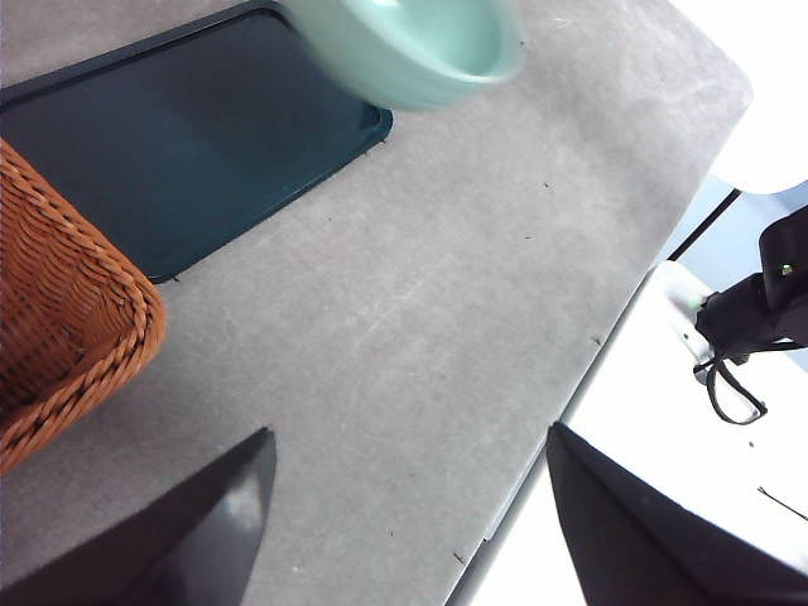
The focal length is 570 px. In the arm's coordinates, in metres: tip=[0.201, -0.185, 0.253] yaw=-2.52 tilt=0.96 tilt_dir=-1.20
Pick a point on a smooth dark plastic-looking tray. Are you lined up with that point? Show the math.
Smooth dark plastic-looking tray: at (186, 133)
Where the gripper would land, going straight down: (274, 579)
Gap right in the image ≈ -0.100 m
Gap up in the image ≈ 0.282 m
Image right, in the arm's axes = (cos(yaw), sin(yaw)) = (cos(-2.52), sin(-2.52)) = (-0.813, -0.582)
Image up, in the arm's axes = (-sin(yaw), cos(yaw)) = (0.582, -0.813)
Move = gap right × image right + gap up × image up = -0.100 × (-0.813, -0.582) + 0.282 × (0.582, -0.813) = (0.245, -0.171) m
New position = tip + move = (0.201, -0.185) + (0.245, -0.171) = (0.446, -0.356) m
Distance to move = √(0.245² + (-0.171)²) = 0.299 m
Lined up (within 0.02 m)? 0.299 ≥ 0.02, so no
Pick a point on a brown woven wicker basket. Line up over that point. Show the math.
Brown woven wicker basket: at (82, 316)
Where the gripper would land, going straight down: (274, 579)
Gap right in the image ≈ -0.121 m
Gap up in the image ≈ 0.119 m
Image right, in the arm's axes = (cos(yaw), sin(yaw)) = (cos(-2.52), sin(-2.52)) = (-0.813, -0.582)
Image up, in the arm's axes = (-sin(yaw), cos(yaw)) = (0.582, -0.813)
Move = gap right × image right + gap up × image up = -0.121 × (-0.813, -0.582) + 0.119 × (0.582, -0.813) = (0.168, -0.026) m
New position = tip + move = (0.201, -0.185) + (0.168, -0.026) = (0.369, -0.211) m
Distance to move = √(0.168² + (-0.026)²) = 0.170 m
Lined up before the move (within 0.02 m)? 0.170 ≥ 0.02, so no
